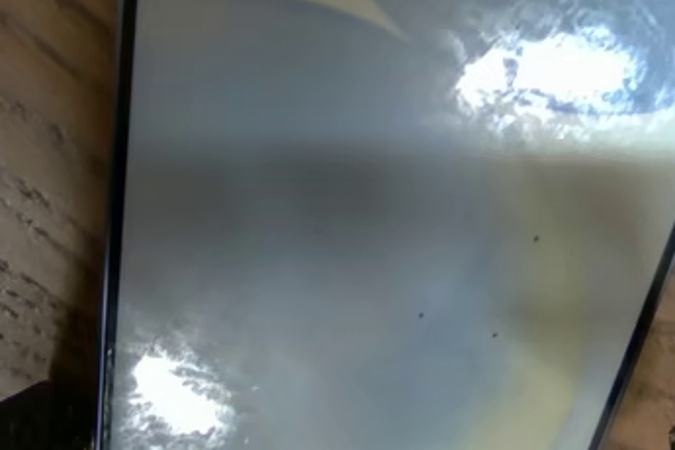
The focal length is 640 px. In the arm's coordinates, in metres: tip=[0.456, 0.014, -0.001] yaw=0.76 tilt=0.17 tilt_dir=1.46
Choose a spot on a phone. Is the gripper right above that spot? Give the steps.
Phone: at (435, 53)
Where the gripper would land: (380, 415)
Gap right in the image ≈ 0.007 m
Gap up in the image ≈ 0.054 m
Image right, in the arm's axes = (cos(yaw), sin(yaw)) = (cos(0.76), sin(0.76)) = (0.725, 0.689)
Image up, in the arm's axes = (-sin(yaw), cos(yaw)) = (-0.689, 0.725)
Move = gap right × image right + gap up × image up = 0.007 × (0.725, 0.689) + 0.054 × (-0.689, 0.725) = (-0.032, 0.044) m
Goal = tip + move = (0.456, 0.014) + (-0.032, 0.044) = (0.424, 0.058) m
Distance to move = √((-0.032)² + 0.044²) = 0.054 m
Lined up (within 0.02 m)? 0.054 ≥ 0.02, so no
